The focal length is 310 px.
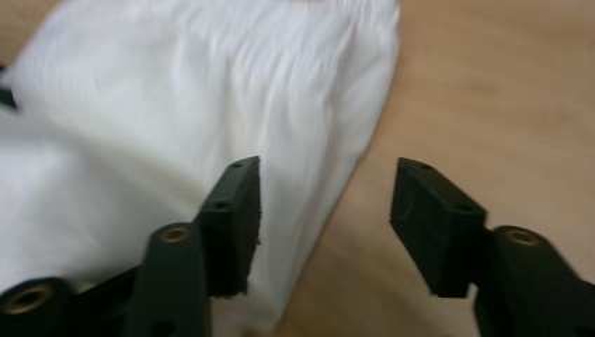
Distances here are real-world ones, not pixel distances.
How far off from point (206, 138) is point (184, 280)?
113 mm

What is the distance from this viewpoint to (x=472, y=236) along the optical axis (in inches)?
2.77

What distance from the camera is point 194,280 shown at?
0.056 metres

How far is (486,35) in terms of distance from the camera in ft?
0.596

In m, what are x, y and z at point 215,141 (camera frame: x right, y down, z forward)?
(-0.042, -0.014, 0.158)

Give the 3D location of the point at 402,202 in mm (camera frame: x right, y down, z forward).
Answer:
(32, 11, 93)

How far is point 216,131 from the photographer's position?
16.0 cm

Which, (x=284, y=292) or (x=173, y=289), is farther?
(x=284, y=292)

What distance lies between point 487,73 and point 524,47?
27 millimetres

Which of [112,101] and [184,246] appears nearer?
[184,246]

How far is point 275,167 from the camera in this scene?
0.144 metres

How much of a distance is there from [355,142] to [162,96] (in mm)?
112

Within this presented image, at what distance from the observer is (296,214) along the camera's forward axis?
0.467ft

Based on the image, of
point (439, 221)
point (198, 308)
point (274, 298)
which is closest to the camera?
point (198, 308)

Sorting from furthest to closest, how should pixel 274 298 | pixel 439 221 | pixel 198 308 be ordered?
pixel 274 298 → pixel 439 221 → pixel 198 308

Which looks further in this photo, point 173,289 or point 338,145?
point 338,145

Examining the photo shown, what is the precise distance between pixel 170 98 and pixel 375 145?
118 millimetres

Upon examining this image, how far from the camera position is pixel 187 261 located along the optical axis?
60 mm

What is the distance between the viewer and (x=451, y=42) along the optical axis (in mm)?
185

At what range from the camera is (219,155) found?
153 millimetres

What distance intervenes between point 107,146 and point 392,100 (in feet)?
0.542

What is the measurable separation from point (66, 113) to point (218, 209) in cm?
16.6

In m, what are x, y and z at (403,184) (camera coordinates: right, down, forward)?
(0.032, 0.005, 0.093)
